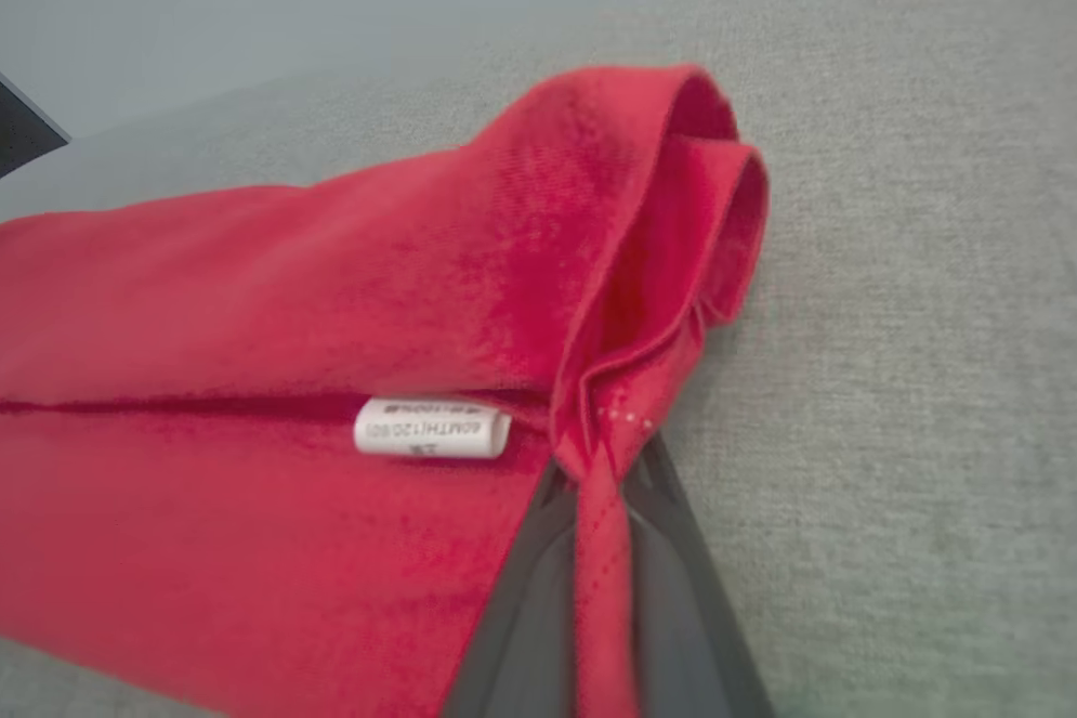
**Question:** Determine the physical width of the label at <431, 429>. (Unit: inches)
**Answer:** 0.4 in

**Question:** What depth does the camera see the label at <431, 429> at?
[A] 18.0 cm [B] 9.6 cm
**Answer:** [B]

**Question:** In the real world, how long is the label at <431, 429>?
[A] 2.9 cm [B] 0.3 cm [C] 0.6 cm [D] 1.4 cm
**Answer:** [A]

